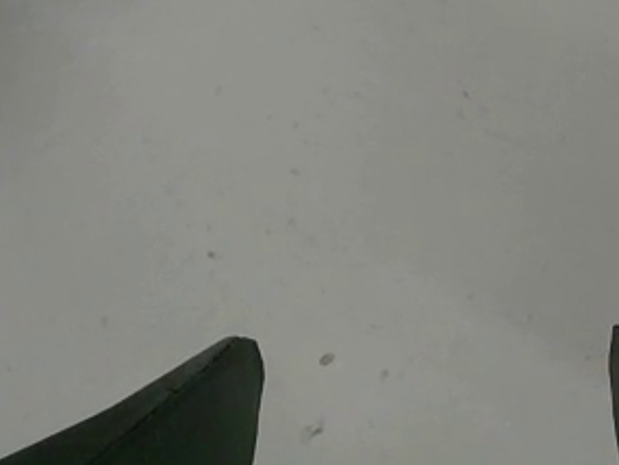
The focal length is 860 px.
Q: Determine whether the point at column 550, row 1 is located at a distance greater than 16 cm from the camera. Answer yes or no.
A: Yes
Q: Determine whether the point at column 313, row 435 is located at a distance greater than 80 cm from the camera. Answer yes or no.
A: No
Q: Determine whether the point at column 33, row 309 is located at a distance greater than 83 cm from the camera. Answer yes or no.
A: No
Q: Determine whether the point at column 20, row 131 is located at a distance greater than 26 cm from the camera. Answer yes or no.
A: Yes
Q: Determine whether the point at column 476, row 48 is located at a distance greater than 20 cm from the camera. Answer yes or no.
A: Yes
Q: Determine whether the point at column 441, row 385 is located at a distance greater than 17 cm from the camera. Answer yes or no.
A: Yes
